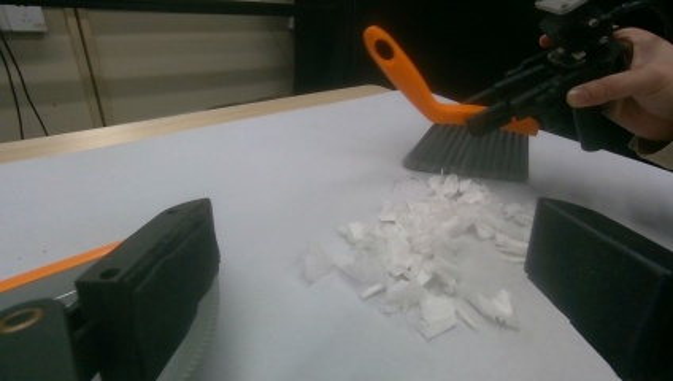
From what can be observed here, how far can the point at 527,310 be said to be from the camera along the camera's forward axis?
0.229 metres

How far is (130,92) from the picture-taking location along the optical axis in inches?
53.07

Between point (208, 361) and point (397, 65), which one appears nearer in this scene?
point (208, 361)

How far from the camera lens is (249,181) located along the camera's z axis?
32.5cm

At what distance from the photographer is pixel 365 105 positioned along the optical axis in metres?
0.565

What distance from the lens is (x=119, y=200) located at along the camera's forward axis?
10.92 inches

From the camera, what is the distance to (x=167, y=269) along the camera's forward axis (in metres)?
0.068

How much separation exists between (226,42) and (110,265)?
166.7cm

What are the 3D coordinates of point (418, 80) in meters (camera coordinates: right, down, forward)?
(0.078, -0.107, 0.332)

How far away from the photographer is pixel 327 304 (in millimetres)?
215

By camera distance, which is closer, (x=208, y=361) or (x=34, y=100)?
(x=208, y=361)

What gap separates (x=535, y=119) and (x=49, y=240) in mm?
419

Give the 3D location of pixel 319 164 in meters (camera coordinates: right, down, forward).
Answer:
(-0.018, -0.028, 0.370)

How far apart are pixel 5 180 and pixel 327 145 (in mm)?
297

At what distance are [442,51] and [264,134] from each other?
84.0 cm

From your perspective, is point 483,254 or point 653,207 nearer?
point 483,254

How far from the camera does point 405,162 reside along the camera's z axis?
1.300ft
